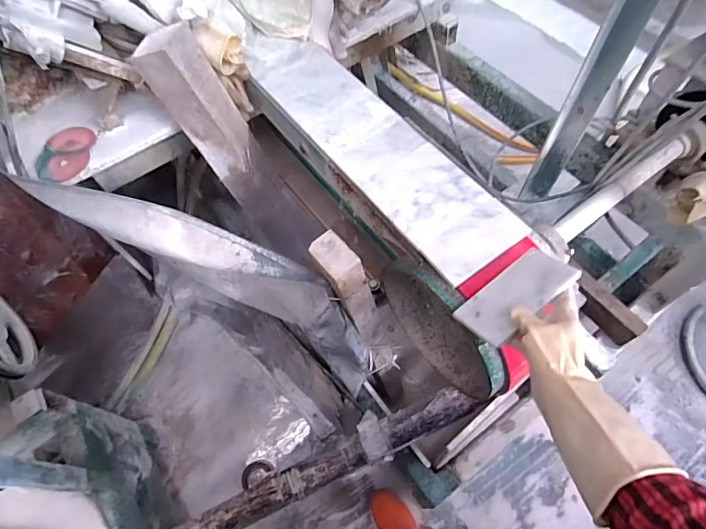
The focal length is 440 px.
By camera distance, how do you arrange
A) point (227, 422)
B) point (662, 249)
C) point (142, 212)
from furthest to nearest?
point (227, 422) > point (662, 249) > point (142, 212)

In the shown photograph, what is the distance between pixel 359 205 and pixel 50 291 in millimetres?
1157

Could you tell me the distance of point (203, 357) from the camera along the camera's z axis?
1.38 metres

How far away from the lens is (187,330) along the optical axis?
4.674 ft

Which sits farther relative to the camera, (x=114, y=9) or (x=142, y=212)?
(x=142, y=212)

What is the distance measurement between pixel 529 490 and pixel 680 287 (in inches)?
25.53

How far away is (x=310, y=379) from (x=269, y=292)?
37.1 cm

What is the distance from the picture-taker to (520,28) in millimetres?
2041

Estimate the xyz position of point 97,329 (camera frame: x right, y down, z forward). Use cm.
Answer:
(-85.9, 21.9, 146.7)

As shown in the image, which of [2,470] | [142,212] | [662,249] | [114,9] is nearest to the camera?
[2,470]

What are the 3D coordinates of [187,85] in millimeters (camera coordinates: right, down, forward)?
(-278, -299, 730)

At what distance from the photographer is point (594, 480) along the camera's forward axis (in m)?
0.37

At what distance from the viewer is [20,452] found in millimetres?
853

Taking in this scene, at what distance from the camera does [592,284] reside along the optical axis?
970 mm

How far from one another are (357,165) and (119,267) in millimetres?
1146

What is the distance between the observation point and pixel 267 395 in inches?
51.95

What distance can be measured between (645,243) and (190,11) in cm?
112.7

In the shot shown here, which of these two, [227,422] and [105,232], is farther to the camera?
[227,422]

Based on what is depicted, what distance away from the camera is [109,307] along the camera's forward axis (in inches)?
58.32

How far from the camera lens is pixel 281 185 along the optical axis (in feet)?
3.29

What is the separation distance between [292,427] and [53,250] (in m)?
0.89

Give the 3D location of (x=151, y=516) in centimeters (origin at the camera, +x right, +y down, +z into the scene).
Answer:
(-46.0, 57.4, 99.2)

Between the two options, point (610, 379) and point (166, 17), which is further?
point (610, 379)
